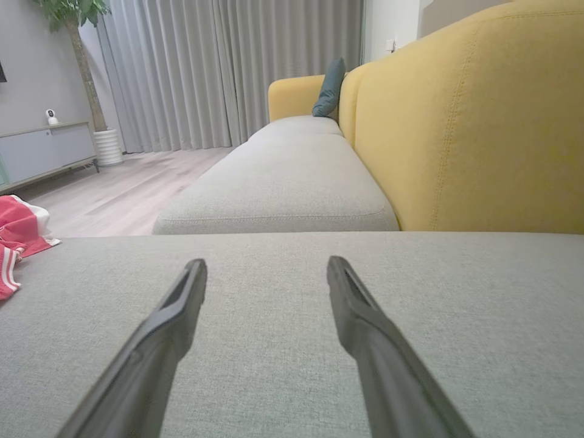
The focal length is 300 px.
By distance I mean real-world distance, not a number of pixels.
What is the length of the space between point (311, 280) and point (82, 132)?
127.64 inches

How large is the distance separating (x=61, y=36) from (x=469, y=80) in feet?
12.685

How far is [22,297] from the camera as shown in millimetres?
311

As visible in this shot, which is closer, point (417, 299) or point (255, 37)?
point (417, 299)

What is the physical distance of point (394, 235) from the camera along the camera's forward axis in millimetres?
439

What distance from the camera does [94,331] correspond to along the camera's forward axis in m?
0.255

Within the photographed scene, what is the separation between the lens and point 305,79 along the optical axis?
2.728m

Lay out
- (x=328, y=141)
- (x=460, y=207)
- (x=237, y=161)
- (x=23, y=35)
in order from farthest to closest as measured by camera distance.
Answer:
(x=23, y=35)
(x=328, y=141)
(x=237, y=161)
(x=460, y=207)

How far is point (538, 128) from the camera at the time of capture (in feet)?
1.585

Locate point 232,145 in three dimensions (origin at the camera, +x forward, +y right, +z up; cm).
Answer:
(386.9, -76.6, 93.7)

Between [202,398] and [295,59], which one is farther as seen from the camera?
[295,59]

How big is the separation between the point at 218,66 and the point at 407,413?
4.024 metres

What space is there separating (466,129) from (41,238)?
28.39 inches

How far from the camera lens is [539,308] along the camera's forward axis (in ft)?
0.899

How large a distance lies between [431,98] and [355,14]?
340.8cm

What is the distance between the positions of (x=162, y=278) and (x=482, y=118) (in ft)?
1.697

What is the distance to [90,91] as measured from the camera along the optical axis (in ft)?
10.043

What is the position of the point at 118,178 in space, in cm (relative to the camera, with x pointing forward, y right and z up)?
(258.2, -156.0, 36.8)

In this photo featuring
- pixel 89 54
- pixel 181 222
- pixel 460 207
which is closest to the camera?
pixel 460 207

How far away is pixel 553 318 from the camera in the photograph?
0.261 meters

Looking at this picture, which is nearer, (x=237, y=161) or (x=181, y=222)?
(x=181, y=222)

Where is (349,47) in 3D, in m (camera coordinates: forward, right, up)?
(3.441, 0.611, 1.855)

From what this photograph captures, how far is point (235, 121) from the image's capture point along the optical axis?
12.363ft
